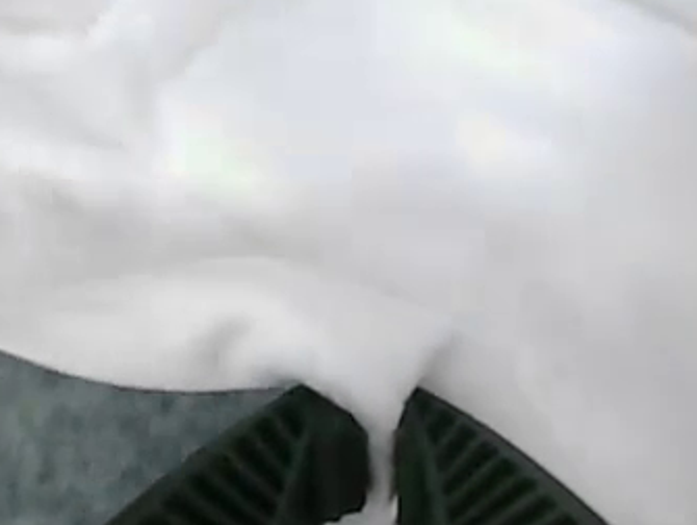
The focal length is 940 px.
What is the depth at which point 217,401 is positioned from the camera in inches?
6.48

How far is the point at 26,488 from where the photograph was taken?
0.542 ft

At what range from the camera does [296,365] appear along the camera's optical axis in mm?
130

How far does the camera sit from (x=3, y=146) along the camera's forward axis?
14.0cm

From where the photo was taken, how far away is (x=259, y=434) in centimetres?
11.5

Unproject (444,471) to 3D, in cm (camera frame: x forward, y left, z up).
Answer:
(11.1, -1.1, -2.5)

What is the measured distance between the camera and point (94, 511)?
0.167 meters

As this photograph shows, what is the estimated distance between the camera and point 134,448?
0.542ft

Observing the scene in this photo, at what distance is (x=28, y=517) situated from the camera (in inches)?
6.54

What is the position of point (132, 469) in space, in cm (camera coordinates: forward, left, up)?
(16.6, 3.7, -3.5)

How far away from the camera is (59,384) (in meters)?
0.162
